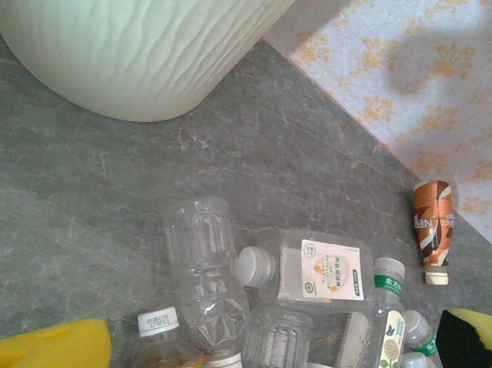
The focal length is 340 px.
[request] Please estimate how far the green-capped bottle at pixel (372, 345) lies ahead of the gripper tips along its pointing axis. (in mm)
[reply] 195 mm
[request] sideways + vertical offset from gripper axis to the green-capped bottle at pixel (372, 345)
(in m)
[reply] Right 0.111 m, then down 0.228 m
